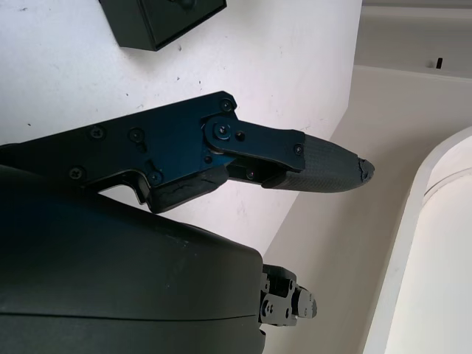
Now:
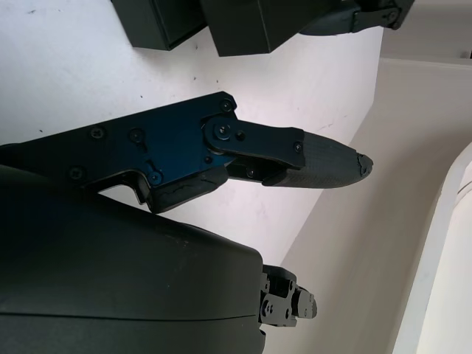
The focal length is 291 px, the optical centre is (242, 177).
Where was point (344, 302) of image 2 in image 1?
[321, 298]
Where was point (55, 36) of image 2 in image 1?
[45, 33]
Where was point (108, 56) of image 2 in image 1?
[95, 54]
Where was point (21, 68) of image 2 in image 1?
[12, 63]
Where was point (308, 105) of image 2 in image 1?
[286, 107]
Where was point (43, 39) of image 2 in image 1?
[33, 36]
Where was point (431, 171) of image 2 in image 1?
[402, 172]
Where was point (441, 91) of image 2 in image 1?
[410, 98]
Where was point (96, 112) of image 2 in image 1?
[83, 108]
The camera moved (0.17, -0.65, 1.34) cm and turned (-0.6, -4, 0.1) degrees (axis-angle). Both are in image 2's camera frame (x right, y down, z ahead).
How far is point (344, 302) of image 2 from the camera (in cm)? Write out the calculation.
Same point in image 1: (321, 298)
Lens distortion: small
With the camera's turn undone = (321, 298) rotated by (0.6, 4, -0.1) degrees = (343, 297)
Disparity in y = 297 - 302 = -5 px, too small to triangulate
Estimated depth ≈ 65.7 cm
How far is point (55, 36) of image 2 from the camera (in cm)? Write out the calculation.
Same point in image 1: (45, 33)
Lens distortion: small
With the camera's turn undone = (45, 33) rotated by (0.6, 4, -0.1) degrees = (72, 36)
Disparity in x = 72 - 55 = 17 px
Pixels from centre = 72 - 242 = -170 px
Depth = (focal length * move right - pixels from centre * move ahead) / disparity = (291 * 0.17 - (-170) * 1.34) / 17 = (49.47 - (-227.8)) / 17 = 277.27 / 17 = 16.3 cm
